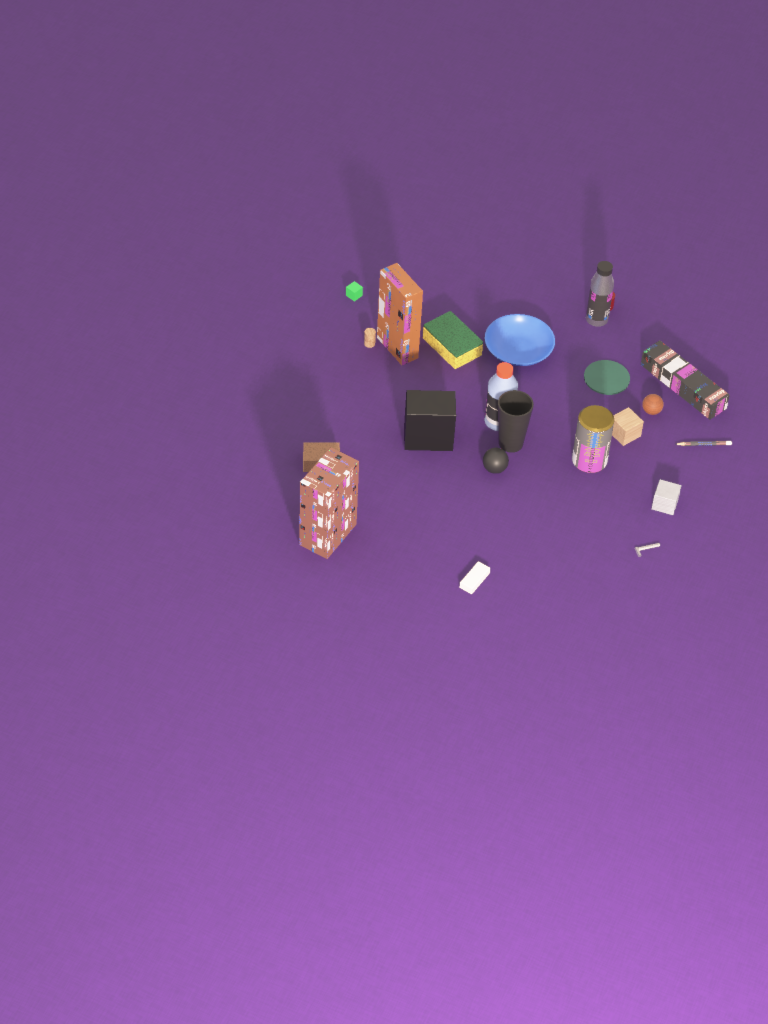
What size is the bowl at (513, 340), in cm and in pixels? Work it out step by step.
Physical size ~ 13.4 cm
Edges: (485, 340), (554, 340)
Size in pixels = 554 - 485 = 69 px
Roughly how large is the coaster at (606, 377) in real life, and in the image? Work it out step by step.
Physical size ~ 8.7 cm
Edges: (584, 377), (629, 377)
Size in pixels = 629 - 584 = 45 px
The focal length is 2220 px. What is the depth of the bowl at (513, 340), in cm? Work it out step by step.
Distance = focal length * physical size / size in pixels = 2220 * 13.4 / 69 = 431.1 cm
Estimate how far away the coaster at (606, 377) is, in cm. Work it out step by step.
Distance = focal length * physical size / size in pixels = 2220 * 8.7 / 45 = 429.2 cm
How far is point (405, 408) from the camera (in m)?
4.127
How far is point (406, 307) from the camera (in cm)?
415.9
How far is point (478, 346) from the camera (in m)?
4.275
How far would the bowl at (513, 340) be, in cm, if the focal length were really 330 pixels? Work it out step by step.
Distance = focal length * physical size / size in pixels = 330 * 13.4 / 69 = 64.1 cm
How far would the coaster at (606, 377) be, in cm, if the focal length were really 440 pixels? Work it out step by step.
Distance = focal length * physical size / size in pixels = 440 * 8.7 / 45 = 85.1 cm
